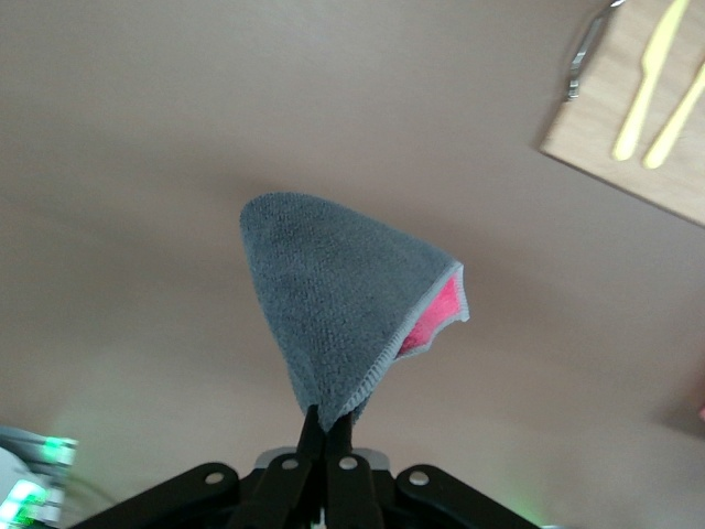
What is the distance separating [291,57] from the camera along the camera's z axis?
0.434m

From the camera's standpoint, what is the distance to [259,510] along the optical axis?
0.297ft

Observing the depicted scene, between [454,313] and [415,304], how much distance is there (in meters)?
0.051

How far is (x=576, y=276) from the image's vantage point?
1.956 ft

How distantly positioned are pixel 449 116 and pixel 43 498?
74.9 cm

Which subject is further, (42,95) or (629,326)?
(629,326)

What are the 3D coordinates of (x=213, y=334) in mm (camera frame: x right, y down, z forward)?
(-186, 85, 554)

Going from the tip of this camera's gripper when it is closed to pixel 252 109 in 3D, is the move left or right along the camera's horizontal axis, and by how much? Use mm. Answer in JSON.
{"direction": "left", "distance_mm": 99}

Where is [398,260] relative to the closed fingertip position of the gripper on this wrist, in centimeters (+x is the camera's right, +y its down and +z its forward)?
(2.9, -6.6, 2.7)

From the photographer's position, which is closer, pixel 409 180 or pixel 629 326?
pixel 409 180

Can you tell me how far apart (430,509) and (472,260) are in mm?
487

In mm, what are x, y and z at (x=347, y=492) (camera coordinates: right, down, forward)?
(-2, 53, 102)

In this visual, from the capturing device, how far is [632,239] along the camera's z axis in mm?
584

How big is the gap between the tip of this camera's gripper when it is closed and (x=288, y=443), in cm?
53.4

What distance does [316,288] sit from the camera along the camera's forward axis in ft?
0.566

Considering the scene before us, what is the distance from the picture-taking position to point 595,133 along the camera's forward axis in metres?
0.502

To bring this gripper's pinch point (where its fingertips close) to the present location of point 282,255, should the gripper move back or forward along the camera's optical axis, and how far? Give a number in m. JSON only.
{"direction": "forward", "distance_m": 0.020}

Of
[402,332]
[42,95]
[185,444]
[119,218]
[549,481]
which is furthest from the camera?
[549,481]

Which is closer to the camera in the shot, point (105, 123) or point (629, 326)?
point (105, 123)

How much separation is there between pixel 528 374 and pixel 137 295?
568 mm

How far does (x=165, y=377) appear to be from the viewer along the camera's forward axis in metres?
0.569

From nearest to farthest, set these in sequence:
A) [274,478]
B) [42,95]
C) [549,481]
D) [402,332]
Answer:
[274,478] → [402,332] → [42,95] → [549,481]

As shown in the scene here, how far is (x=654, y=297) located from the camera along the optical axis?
0.632 meters

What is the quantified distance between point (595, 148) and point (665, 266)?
0.775ft

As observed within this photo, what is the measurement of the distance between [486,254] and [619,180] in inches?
7.38

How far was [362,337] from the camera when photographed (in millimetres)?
157

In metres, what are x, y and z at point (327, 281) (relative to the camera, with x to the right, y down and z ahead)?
(-0.012, 0.005, 0.175)
